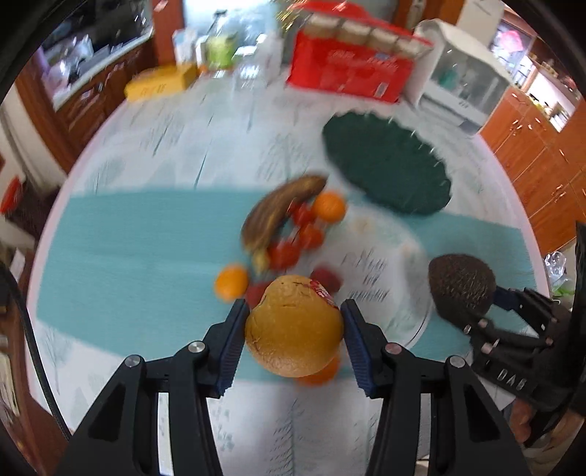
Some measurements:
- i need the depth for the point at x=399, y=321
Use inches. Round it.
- 9 in.
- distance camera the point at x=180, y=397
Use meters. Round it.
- 0.05 m.
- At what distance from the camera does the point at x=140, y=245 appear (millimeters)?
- 227 mm.
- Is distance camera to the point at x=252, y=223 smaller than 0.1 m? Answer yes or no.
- No.
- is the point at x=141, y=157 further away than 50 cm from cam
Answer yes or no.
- No.
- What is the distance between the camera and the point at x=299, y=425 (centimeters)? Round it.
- 17 cm.
